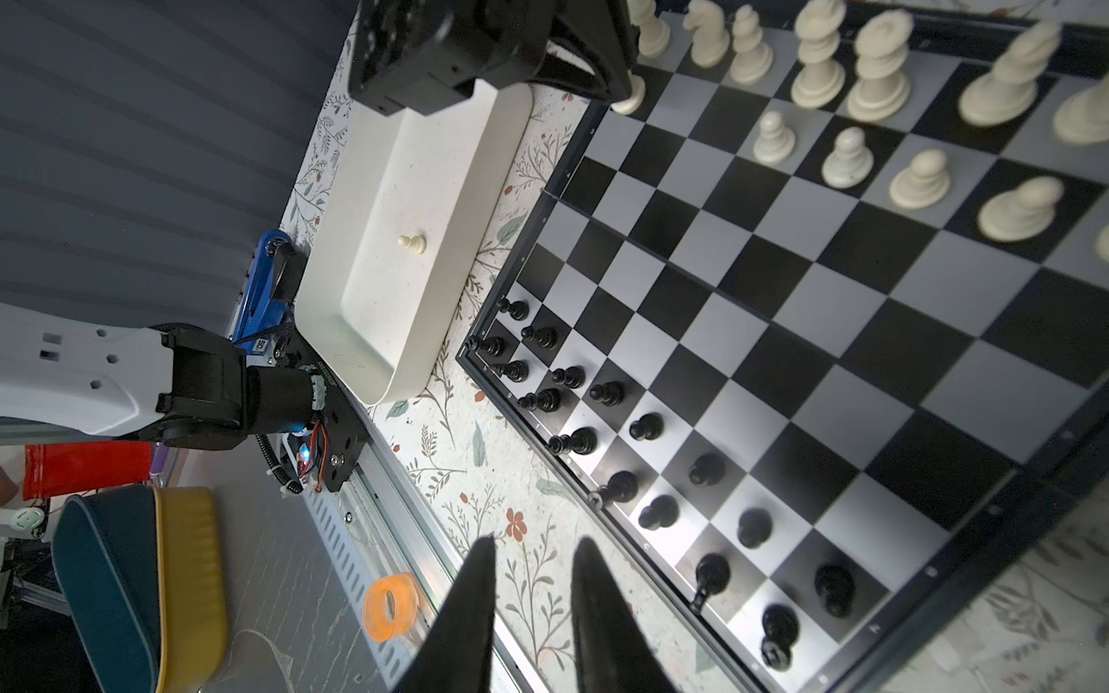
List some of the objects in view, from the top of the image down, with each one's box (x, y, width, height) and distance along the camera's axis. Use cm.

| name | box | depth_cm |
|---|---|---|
| white chess piece | [791, 0, 55, 109] | 15.9 |
| white chess piece | [730, 5, 44, 79] | 17.8 |
| white chess piece | [847, 10, 66, 112] | 14.6 |
| chessboard | [459, 13, 650, 680] | 16.1 |
| white chess piece | [753, 111, 43, 54] | 16.9 |
| white chess piece | [821, 127, 53, 62] | 15.2 |
| white chess piece | [889, 148, 62, 62] | 13.2 |
| black chess piece | [629, 413, 34, 28] | 18.8 |
| black chess piece | [548, 427, 49, 28] | 20.6 |
| yellow bin | [155, 487, 73, 206] | 44.8 |
| black chess piece | [638, 495, 41, 35] | 17.9 |
| black chess piece | [738, 508, 35, 41] | 16.1 |
| black chess piece | [691, 553, 40, 60] | 16.4 |
| black chess piece | [814, 564, 41, 55] | 14.2 |
| black chess piece | [761, 604, 38, 68] | 15.0 |

